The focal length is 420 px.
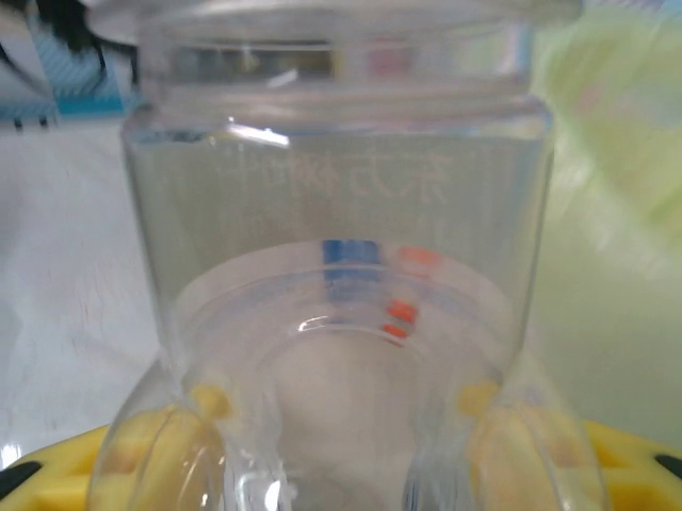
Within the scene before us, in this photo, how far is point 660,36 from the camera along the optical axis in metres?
0.237

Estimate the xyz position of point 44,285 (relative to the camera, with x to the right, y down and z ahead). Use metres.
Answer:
(-0.282, 0.028, 0.401)

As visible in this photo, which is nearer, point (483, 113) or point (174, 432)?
point (174, 432)

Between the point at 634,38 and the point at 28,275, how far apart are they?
52.0 cm

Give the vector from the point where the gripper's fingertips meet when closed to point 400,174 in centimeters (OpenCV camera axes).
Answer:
(4.0, -8.9, 17.8)

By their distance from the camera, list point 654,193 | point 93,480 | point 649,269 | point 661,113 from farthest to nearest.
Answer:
point 649,269, point 654,193, point 661,113, point 93,480

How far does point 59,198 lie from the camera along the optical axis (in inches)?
18.63

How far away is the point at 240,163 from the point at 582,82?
21.2cm

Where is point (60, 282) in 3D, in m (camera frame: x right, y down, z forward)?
(-0.270, 0.025, 0.406)

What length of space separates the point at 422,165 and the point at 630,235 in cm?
19.6

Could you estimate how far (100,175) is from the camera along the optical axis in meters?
0.507

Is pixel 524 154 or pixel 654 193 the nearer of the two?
pixel 524 154

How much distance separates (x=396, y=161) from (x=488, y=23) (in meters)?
0.102

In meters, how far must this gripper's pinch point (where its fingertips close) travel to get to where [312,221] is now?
0.181

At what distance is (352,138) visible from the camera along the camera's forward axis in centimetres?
26.6

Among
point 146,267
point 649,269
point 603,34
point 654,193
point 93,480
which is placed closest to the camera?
point 93,480

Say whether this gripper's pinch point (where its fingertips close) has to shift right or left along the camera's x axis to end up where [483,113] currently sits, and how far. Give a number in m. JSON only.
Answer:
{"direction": "right", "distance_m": 0.097}

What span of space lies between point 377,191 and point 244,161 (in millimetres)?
86

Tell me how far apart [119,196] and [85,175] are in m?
0.058

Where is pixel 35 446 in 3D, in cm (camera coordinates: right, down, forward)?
(-22.7, 14.3, 31.3)

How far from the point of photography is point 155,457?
69mm

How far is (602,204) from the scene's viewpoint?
0.326m

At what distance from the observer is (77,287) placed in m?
0.405

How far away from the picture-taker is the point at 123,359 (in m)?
0.368

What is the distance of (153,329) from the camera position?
1.280 ft

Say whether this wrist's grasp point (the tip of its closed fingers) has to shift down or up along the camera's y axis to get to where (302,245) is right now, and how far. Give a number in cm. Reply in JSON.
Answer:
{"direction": "up", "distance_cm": 4.2}

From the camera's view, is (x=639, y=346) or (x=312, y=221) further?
(x=639, y=346)
